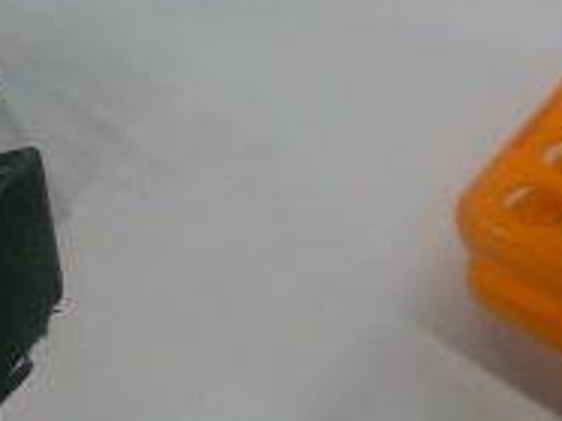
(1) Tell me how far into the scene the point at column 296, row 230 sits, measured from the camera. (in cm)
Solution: about 25.8cm
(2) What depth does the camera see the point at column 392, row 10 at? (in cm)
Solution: about 35.6cm
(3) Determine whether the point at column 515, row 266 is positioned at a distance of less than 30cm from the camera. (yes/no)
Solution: yes
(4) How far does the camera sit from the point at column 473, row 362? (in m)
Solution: about 0.204m
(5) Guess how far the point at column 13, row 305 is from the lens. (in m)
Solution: about 0.079m
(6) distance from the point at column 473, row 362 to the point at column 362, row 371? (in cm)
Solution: about 3.5cm
